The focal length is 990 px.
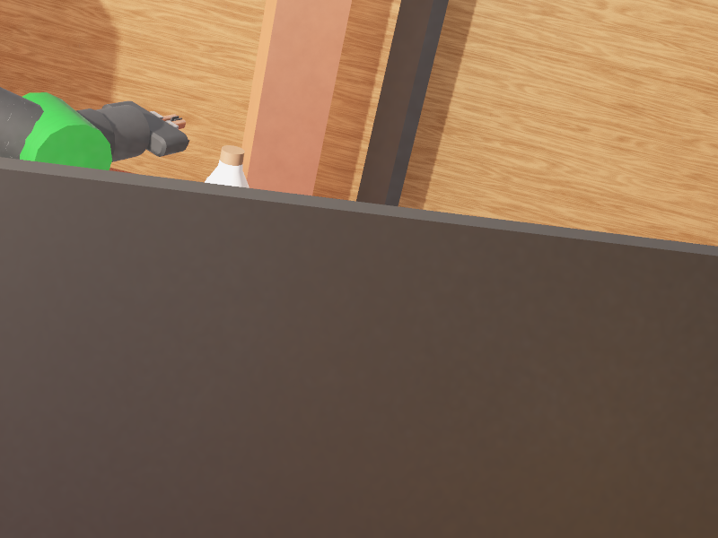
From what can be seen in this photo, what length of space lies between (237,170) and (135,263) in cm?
57.3

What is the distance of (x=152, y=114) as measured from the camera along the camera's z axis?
1.438 meters

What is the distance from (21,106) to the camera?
1222 millimetres

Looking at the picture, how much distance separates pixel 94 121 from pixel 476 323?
2.304ft

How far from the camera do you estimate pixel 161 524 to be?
2.752 ft

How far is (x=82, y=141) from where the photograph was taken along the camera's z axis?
1.231 meters

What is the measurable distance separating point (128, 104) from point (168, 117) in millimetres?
63

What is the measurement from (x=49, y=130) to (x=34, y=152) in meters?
0.033

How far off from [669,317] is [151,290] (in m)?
0.423

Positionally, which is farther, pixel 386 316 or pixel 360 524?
pixel 360 524

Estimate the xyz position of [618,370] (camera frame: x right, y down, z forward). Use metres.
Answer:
(0.221, 0.086, 0.844)

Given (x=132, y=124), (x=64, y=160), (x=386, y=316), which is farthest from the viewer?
(x=132, y=124)

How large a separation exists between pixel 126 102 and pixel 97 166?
0.690 feet

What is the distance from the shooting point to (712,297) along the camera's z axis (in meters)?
0.824

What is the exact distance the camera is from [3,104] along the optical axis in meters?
1.205

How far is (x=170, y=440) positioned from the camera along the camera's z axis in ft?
2.624

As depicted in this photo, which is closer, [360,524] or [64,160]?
[360,524]

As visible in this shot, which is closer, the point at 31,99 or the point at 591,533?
the point at 591,533

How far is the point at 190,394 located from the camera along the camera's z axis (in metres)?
0.782

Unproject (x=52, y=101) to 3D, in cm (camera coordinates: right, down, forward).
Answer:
(-39.1, -21.4, 126.9)

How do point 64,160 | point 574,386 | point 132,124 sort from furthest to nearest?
1. point 132,124
2. point 64,160
3. point 574,386

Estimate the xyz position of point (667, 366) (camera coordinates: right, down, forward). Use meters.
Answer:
(0.264, 0.083, 0.851)

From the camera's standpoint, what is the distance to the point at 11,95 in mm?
1224
